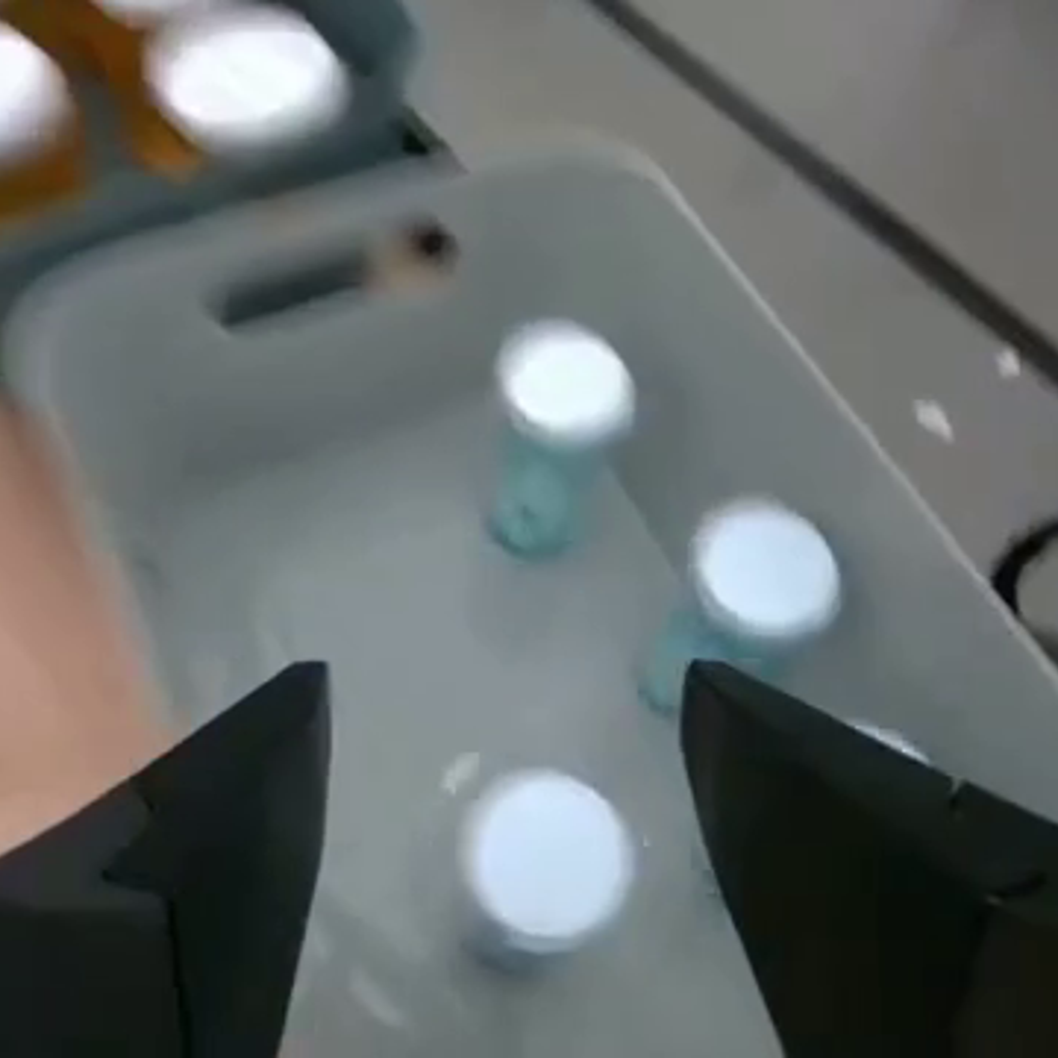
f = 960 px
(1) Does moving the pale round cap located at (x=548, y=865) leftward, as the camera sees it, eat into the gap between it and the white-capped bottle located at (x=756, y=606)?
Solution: no
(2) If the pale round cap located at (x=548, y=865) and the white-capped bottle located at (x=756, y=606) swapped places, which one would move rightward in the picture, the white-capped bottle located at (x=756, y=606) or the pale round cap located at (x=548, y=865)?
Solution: the pale round cap
